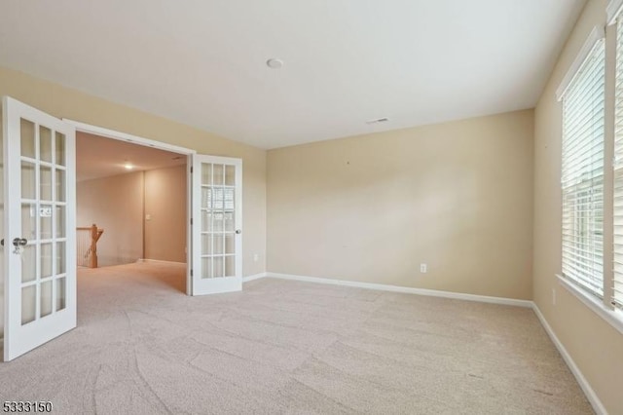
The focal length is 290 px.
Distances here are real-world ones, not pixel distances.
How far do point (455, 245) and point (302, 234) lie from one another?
8.44 feet

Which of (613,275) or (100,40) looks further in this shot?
(100,40)

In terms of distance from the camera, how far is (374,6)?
1.92 meters

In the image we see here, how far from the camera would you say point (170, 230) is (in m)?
7.38

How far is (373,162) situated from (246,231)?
8.48 ft

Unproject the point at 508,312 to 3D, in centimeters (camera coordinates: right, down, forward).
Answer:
(241, 128, 356)

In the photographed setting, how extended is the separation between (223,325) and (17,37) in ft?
9.93

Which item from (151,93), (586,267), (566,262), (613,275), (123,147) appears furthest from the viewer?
(123,147)

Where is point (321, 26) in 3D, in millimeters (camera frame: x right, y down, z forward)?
(75, -1323, 2137)

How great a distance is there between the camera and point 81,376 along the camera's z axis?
2.14 metres

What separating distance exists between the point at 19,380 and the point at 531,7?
437 centimetres

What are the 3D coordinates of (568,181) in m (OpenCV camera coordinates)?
(2.10, -0.21, 2.38)

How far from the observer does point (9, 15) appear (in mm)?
2002

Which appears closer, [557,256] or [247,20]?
[247,20]

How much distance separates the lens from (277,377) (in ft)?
7.01

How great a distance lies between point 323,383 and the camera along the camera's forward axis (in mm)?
2062

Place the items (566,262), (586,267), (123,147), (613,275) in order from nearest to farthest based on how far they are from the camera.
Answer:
(613,275), (586,267), (566,262), (123,147)

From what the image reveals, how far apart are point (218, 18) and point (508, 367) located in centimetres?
339

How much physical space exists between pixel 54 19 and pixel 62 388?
101 inches

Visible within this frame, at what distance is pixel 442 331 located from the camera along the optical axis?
9.82ft

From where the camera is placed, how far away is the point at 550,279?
2.90m

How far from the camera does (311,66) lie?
2.70 metres

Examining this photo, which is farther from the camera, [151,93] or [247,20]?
[151,93]
